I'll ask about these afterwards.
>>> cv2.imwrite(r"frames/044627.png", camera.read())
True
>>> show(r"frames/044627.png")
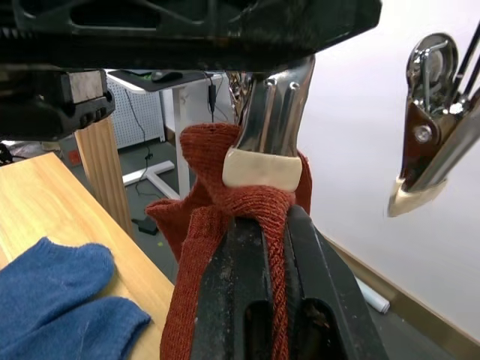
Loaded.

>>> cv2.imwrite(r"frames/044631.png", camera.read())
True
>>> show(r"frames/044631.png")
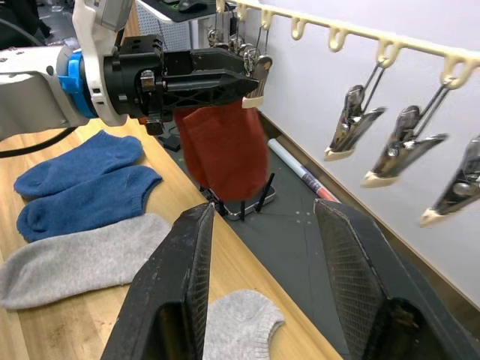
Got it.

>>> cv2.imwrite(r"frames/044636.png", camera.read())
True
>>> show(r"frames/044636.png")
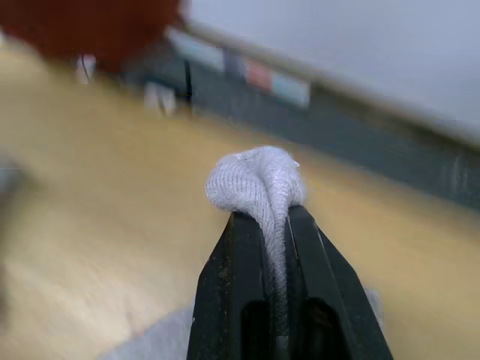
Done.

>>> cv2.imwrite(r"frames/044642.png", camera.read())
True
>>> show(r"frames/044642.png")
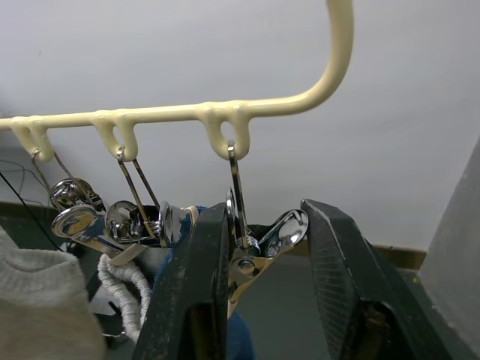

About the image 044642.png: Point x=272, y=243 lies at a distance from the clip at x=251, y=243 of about 8 millimetres.
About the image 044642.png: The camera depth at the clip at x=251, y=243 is 107 millimetres.
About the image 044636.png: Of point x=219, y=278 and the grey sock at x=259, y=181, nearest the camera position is point x=219, y=278.
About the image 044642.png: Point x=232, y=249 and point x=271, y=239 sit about 14 millimetres from each other.
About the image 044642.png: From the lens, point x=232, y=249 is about 107 millimetres away.
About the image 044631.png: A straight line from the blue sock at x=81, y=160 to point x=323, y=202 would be 447 millimetres long.
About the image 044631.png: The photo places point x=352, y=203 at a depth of 1176 millimetres.
